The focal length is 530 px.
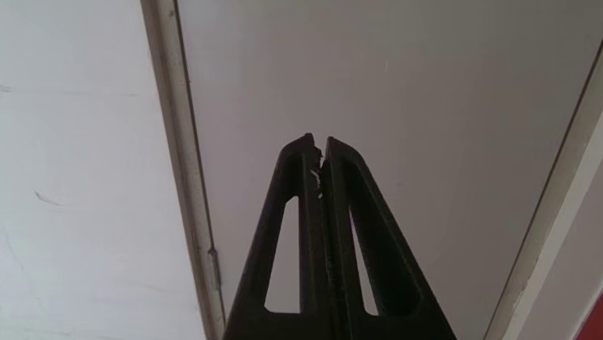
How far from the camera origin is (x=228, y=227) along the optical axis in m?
0.88

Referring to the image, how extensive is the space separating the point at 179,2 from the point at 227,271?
1.623ft

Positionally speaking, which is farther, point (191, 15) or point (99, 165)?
point (99, 165)

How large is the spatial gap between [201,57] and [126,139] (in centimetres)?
16.6

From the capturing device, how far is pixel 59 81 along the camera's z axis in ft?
2.26

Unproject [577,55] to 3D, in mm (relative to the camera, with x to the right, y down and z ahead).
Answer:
(327, -136, 649)

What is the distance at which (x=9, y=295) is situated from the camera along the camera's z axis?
100.4 centimetres

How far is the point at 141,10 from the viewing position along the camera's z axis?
0.62 m

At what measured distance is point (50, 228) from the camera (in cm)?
87.0

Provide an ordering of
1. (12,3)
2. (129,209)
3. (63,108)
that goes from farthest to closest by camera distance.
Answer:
1. (129,209)
2. (63,108)
3. (12,3)

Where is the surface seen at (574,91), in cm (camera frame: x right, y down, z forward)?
(33.8, -9.7, 67.8)

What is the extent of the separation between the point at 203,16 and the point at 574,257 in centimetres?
63.0

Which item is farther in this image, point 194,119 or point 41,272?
point 41,272

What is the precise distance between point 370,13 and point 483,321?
0.62m

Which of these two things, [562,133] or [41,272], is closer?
[562,133]

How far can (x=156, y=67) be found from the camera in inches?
26.70

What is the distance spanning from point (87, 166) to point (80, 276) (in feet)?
0.89

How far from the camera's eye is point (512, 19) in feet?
2.06

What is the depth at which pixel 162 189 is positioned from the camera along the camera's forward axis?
31.40 inches

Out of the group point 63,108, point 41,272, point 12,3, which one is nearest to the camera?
point 12,3

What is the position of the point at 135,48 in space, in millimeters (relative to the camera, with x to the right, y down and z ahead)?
(-208, -152, 654)

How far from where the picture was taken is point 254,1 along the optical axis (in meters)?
0.64

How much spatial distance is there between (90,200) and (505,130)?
621mm
